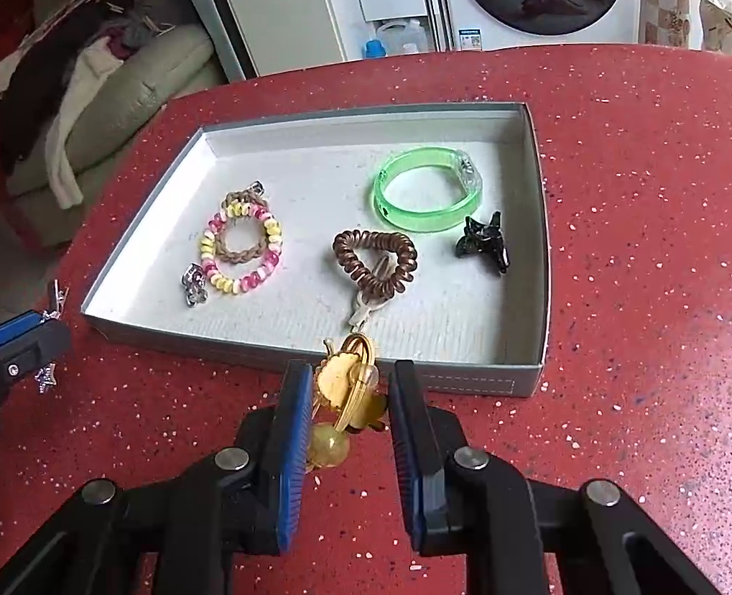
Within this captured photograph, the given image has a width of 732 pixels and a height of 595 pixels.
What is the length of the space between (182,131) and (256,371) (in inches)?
13.87

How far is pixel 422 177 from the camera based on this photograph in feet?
1.03

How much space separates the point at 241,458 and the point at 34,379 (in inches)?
12.94

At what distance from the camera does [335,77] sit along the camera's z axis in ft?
1.47

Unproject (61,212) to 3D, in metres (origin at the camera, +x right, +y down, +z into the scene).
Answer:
(-0.883, -0.233, 1.045)

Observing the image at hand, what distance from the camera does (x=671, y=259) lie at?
23.1 cm

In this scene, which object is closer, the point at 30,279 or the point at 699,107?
the point at 699,107

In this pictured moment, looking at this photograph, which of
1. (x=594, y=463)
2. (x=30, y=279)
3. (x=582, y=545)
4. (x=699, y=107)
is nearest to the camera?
(x=582, y=545)

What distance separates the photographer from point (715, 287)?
21.1 centimetres

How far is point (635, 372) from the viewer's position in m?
0.20

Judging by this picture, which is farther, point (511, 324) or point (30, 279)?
point (30, 279)

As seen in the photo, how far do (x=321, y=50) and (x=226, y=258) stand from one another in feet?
3.04

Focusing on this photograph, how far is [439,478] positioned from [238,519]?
3.6 centimetres

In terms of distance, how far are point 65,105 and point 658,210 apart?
119.2 cm

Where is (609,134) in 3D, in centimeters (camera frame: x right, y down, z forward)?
(20.2, -12.9, 30.5)

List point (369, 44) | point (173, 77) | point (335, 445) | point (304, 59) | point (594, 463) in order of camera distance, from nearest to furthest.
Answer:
point (335, 445), point (594, 463), point (173, 77), point (304, 59), point (369, 44)

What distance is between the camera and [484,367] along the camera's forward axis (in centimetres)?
18.6

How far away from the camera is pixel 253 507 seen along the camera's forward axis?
0.07 metres

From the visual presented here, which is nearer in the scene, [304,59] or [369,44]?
[304,59]

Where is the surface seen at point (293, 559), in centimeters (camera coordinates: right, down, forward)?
(-3.4, 12.8, 18.6)

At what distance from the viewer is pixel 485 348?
227 millimetres

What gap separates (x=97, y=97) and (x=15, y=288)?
966 millimetres

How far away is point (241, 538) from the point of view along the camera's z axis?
66 millimetres
